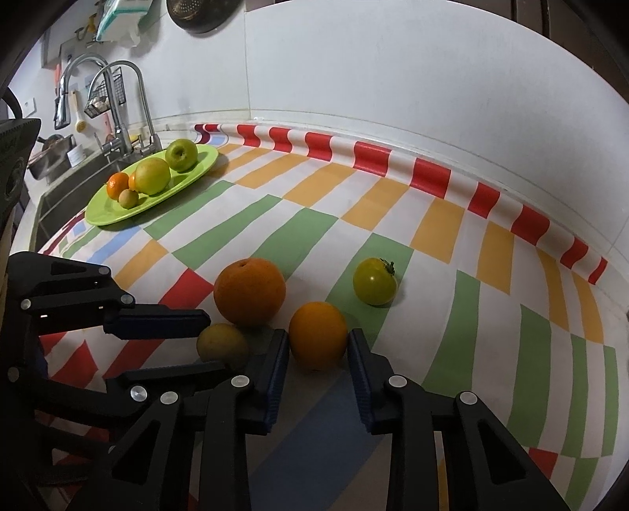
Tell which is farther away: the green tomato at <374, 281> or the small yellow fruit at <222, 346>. The green tomato
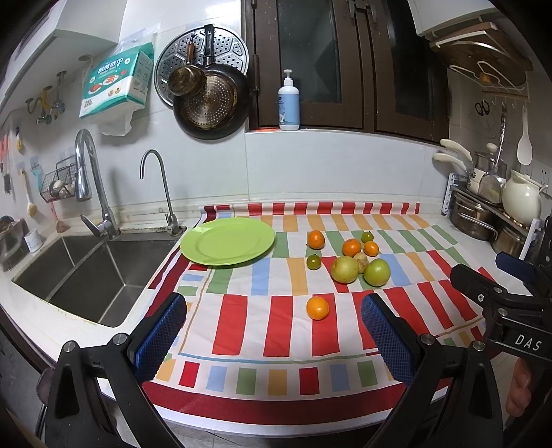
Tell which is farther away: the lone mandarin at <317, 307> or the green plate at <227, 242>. The green plate
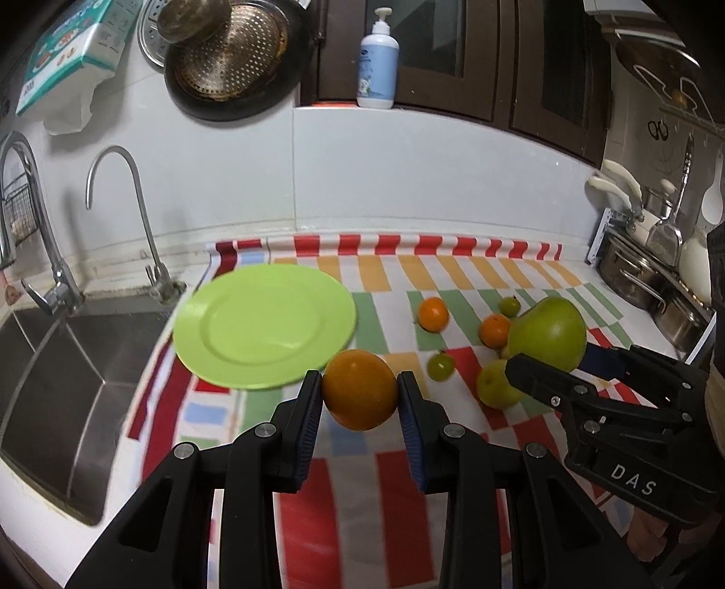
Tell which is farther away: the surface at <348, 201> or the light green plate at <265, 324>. The surface at <348, 201>
